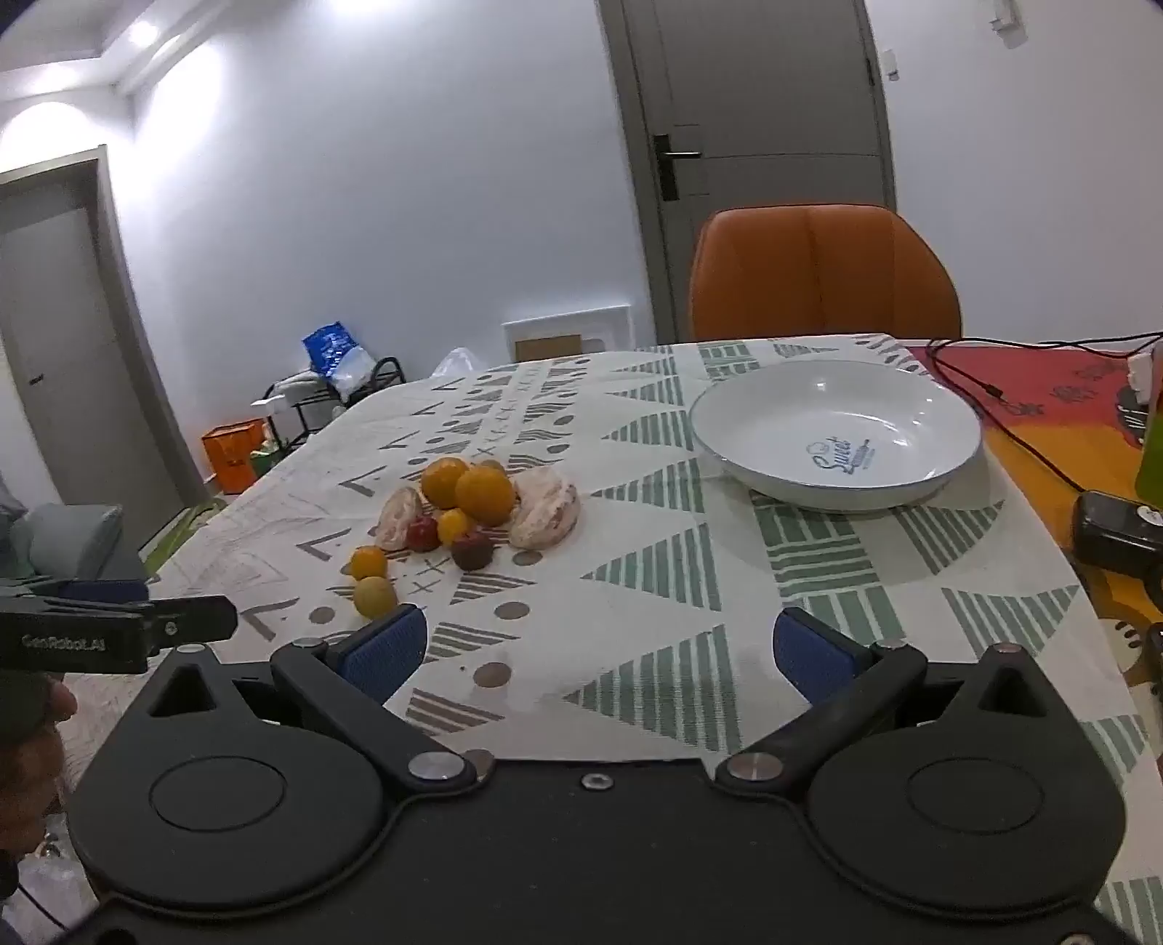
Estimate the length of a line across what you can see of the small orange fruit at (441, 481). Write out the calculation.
Real size ≈ 3.7 cm
Opposite edges: (433, 505), (450, 457)
Apparent size = √((450 − 433)² + (505 − 457)²) = 51 px
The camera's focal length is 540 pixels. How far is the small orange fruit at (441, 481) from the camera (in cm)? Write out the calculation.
Depth = focal length × real size ÷ apparent size = 540 × 3.7 ÷ 51 = 39.2 cm
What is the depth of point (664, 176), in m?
1.570
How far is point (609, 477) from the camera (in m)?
0.392
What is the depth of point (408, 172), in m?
1.667
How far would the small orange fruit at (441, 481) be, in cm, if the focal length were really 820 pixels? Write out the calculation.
Depth = focal length × real size ÷ apparent size = 820 × 3.7 ÷ 51 = 59.5 cm
